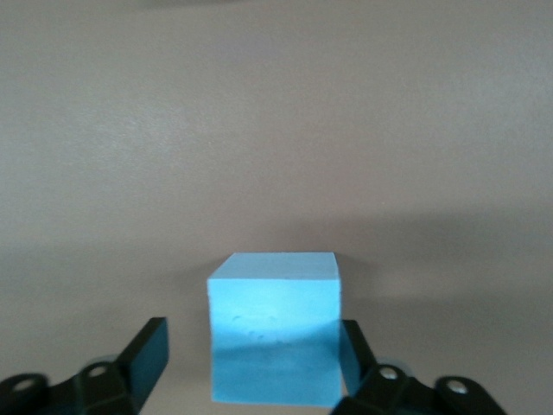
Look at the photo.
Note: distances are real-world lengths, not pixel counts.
The direct distance between pixel x=366, y=181 and pixel x=518, y=354 works out to 141 millimetres.
The distance separating pixel x=391, y=118 and pixel x=433, y=239 is roughly 76 millimetres.
Pixel x=533, y=352 lies at a distance from pixel x=75, y=161 of about 304 millimetres.
